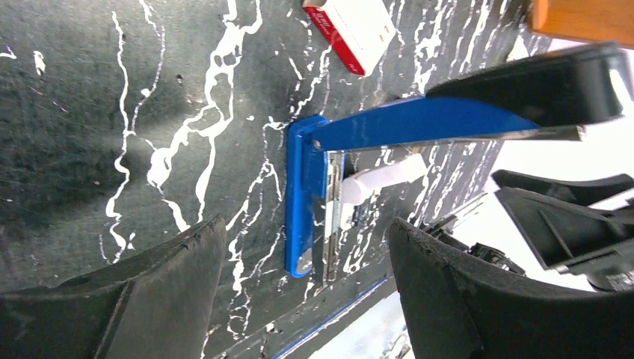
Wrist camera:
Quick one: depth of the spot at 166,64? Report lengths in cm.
about 14.3 centimetres
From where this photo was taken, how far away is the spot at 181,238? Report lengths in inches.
about 4.4 inches
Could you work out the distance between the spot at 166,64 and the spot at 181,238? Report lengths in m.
about 0.081 metres
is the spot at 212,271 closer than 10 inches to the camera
yes
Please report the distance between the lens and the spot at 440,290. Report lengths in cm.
about 9.0 centimetres
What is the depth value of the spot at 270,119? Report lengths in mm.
about 201 millimetres
